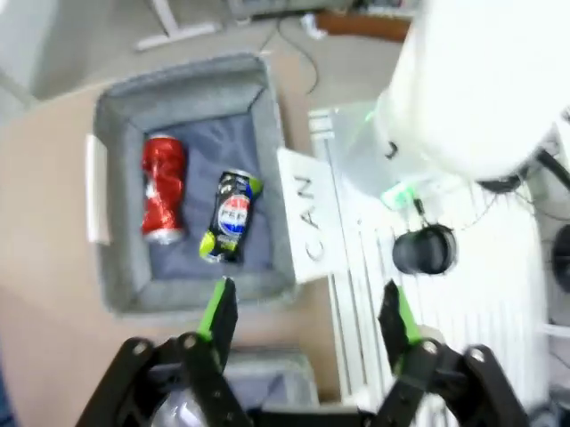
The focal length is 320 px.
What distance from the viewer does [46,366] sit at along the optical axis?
34.4cm

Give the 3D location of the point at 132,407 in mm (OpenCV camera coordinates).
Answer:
(-46, 52, 75)

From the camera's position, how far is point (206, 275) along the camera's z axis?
386 mm

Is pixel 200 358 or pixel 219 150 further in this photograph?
pixel 219 150

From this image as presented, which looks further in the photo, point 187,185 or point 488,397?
point 187,185

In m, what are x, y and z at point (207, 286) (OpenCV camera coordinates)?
(-0.102, 0.069, 0.373)

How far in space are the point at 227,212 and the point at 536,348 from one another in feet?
1.909

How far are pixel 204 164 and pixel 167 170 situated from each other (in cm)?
5.1

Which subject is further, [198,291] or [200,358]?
[198,291]

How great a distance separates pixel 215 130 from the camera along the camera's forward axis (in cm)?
41.8

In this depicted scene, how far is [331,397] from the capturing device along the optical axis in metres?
0.392

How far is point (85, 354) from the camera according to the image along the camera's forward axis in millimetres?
353

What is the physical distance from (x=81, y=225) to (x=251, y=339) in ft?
0.937

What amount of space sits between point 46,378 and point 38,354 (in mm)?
38

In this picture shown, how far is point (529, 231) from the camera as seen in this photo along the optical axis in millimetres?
478

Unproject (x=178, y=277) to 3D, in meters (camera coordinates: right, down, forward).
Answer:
(-0.143, 0.060, 0.387)

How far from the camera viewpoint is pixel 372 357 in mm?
428

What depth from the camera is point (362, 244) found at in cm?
45.2

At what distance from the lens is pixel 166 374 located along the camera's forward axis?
9.0 cm

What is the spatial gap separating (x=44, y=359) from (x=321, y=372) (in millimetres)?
407

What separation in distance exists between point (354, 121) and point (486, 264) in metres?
0.325
